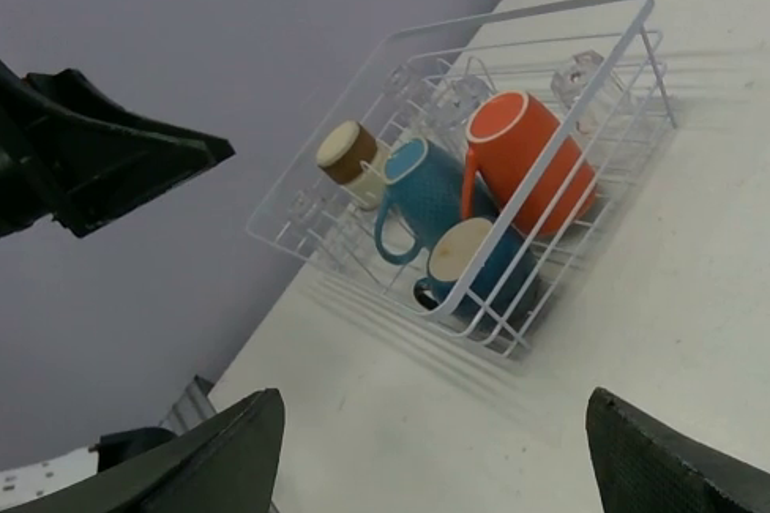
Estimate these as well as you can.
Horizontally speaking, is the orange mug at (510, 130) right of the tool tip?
yes

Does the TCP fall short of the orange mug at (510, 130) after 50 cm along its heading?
no

